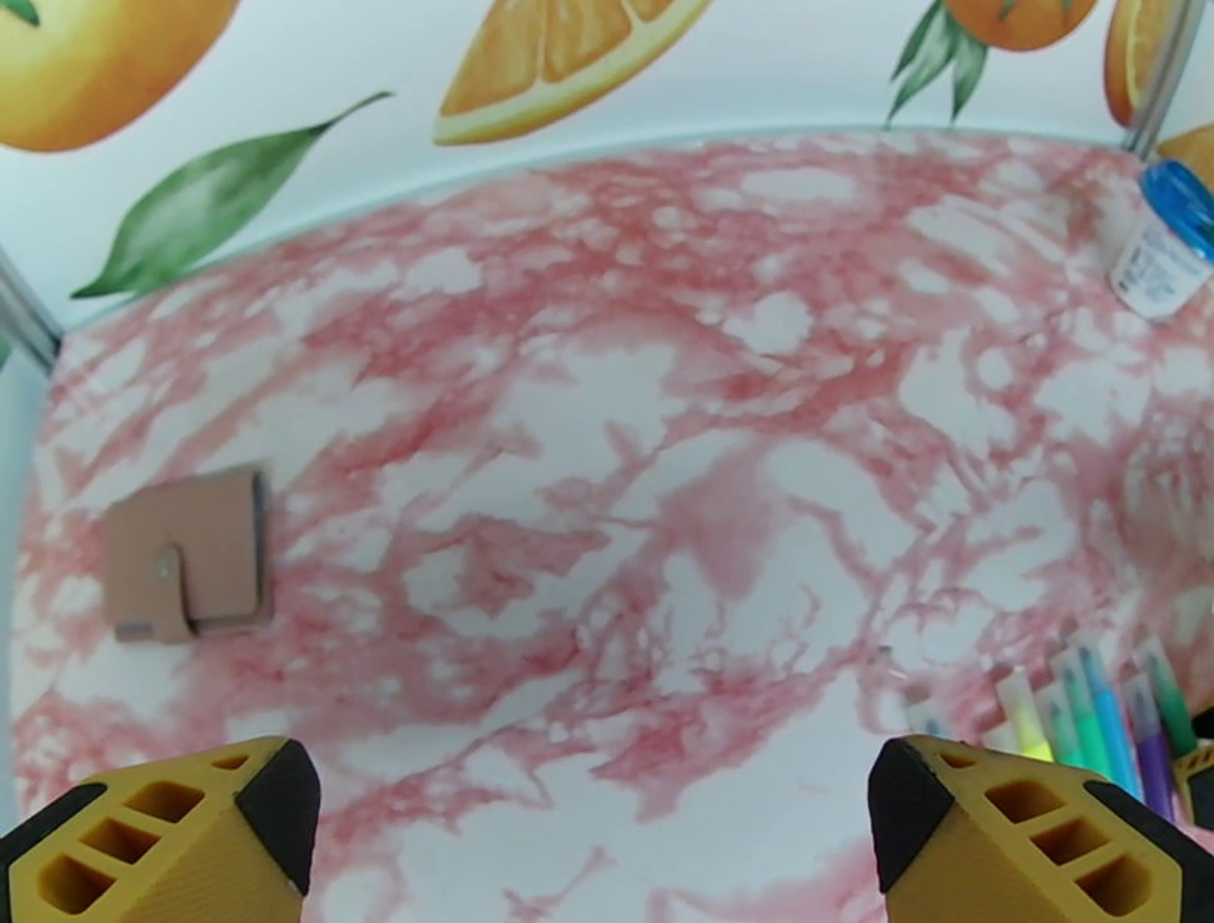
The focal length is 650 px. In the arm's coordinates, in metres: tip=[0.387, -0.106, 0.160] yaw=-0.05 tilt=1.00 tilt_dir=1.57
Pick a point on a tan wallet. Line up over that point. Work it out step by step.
Tan wallet: pixel (190, 574)
Going straight down, the gripper lands at: (623, 796)
Error right in the image ≈ -0.202 m
Error up in the image ≈ 0.081 m
Image right, in the arm's axes = (cos(yaw), sin(yaw)) = (cos(-0.05), sin(-0.05)) = (0.999, -0.050)
Image up, in the arm's axes = (-sin(yaw), cos(yaw)) = (0.050, 0.999)
Move = error right · image right + error up · image up = -0.202 · (0.999, -0.050) + 0.081 · (0.050, 0.999) = (-0.198, 0.091) m
Target = tip + move = (0.387, -0.106) + (-0.198, 0.091) = (0.189, -0.015) m
Distance to move = √((-0.198)² + 0.091²) = 0.218 m
Lined up before moving (within 0.02 m)? 0.218 ≥ 0.02, so no
